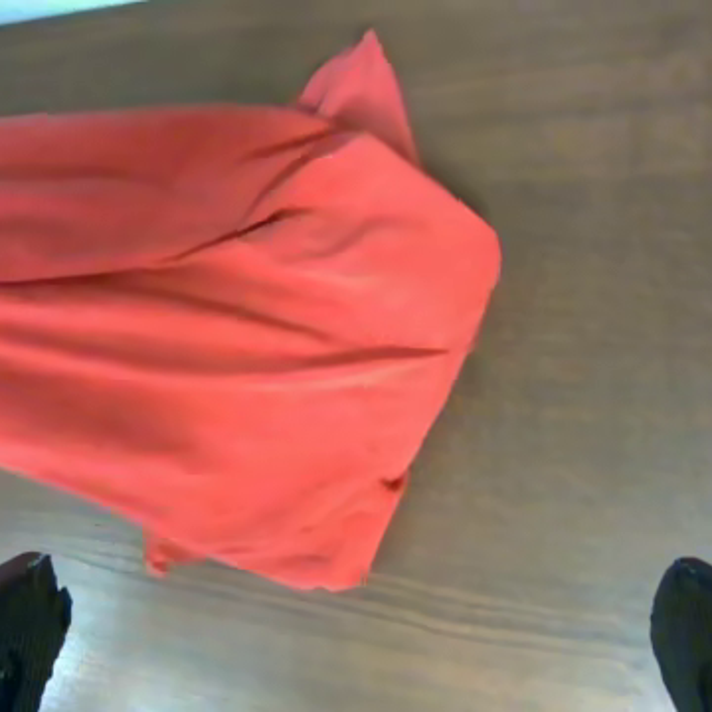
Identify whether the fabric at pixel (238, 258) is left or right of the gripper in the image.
left
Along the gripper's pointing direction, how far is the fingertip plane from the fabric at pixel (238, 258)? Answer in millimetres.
roughly 295 millimetres
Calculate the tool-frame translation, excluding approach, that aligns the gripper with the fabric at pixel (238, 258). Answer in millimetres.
73 millimetres left / 34 millimetres down
